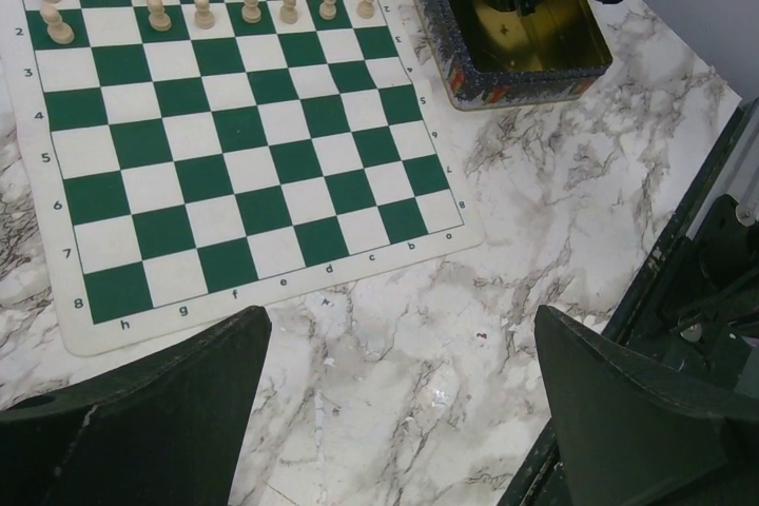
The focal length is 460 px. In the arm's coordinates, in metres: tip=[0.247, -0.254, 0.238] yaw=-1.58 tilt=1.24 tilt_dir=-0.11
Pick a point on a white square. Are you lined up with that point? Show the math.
White square: pixel (84, 144)
Where the gripper would land if it went straight down: (327, 380)
Offset right in the image: about -0.193 m
Offset up in the image: about 0.166 m
Image right, in the arm's axes = (cos(yaw), sin(yaw)) = (cos(-1.58), sin(-1.58)) = (-0.009, -1.000)
Image up, in the arm's axes = (-sin(yaw), cos(yaw)) = (1.000, -0.009)
Move = offset right * image right + offset up * image up = -0.193 * (-0.009, -1.000) + 0.166 * (1.000, -0.009) = (0.168, 0.192) m
Target = tip + move = (0.247, -0.254) + (0.168, 0.192) = (0.415, -0.062) m
Distance to move = sqrt(0.168^2 + 0.192^2) = 0.255 m
Lined up (within 0.02 m)? 0.255 >= 0.02, so no
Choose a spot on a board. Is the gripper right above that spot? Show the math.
Board: pixel (246, 176)
Where the gripper would land if it went straight down: (327, 380)
Offset right in the image: about -0.076 m
Offset up in the image: about 0.159 m
Image right, in the arm's axes = (cos(yaw), sin(yaw)) = (cos(-1.58), sin(-1.58)) = (-0.009, -1.000)
Image up, in the arm's axes = (-sin(yaw), cos(yaw)) = (1.000, -0.009)
Move = offset right * image right + offset up * image up = -0.076 * (-0.009, -1.000) + 0.159 * (1.000, -0.009) = (0.160, 0.075) m
Target = tip + move = (0.247, -0.254) + (0.160, 0.075) = (0.407, -0.179) m
Distance to move = sqrt(0.160^2 + 0.075^2) = 0.177 m
Lined up (within 0.02 m)? 0.177 >= 0.02, so no
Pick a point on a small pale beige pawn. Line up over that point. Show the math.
Small pale beige pawn: pixel (59, 32)
Where the gripper would land if it went straight down: (327, 380)
Offset right in the image: about -0.225 m
Offset up in the image: about 0.256 m
Image right, in the arm's axes = (cos(yaw), sin(yaw)) = (cos(-1.58), sin(-1.58)) = (-0.009, -1.000)
Image up, in the arm's axes = (-sin(yaw), cos(yaw)) = (1.000, -0.009)
Move = offset right * image right + offset up * image up = -0.225 * (-0.009, -1.000) + 0.256 * (1.000, -0.009) = (0.258, 0.223) m
Target = tip + move = (0.247, -0.254) + (0.258, 0.223) = (0.505, -0.031) m
Distance to move = sqrt(0.258^2 + 0.223^2) = 0.341 m
Lined up before moving (within 0.02 m)? 0.341 >= 0.02, so no
